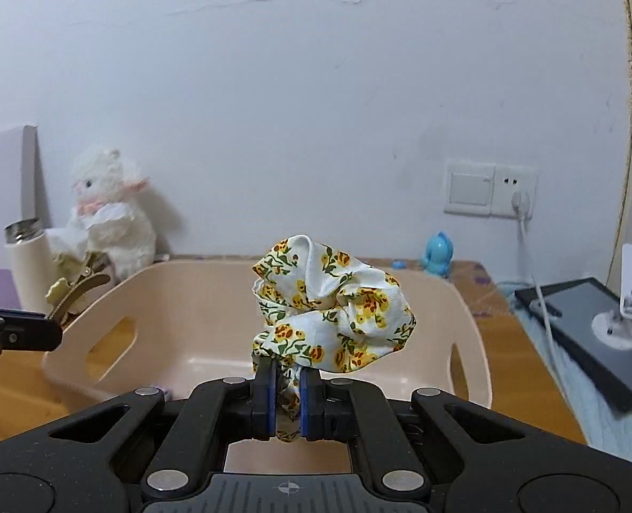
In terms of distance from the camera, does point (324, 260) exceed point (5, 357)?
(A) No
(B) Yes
A

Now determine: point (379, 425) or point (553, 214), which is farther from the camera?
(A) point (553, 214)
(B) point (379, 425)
A

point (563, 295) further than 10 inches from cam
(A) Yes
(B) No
A

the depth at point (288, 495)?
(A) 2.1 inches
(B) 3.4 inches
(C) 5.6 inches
A

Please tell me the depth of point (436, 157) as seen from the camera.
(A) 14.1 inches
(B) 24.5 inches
B

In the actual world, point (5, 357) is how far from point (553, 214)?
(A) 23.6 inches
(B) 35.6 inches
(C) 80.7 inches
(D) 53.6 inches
B

